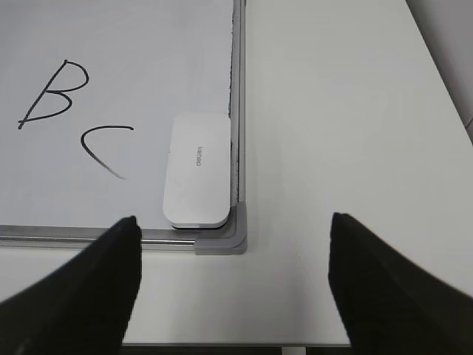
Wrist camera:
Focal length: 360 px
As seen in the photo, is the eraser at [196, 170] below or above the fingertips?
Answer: above
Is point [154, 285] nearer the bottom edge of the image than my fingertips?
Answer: yes
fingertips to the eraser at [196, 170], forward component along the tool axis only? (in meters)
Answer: 0.219 m
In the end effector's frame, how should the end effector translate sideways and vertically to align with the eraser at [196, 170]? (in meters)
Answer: left 0.033 m; down 0.078 m
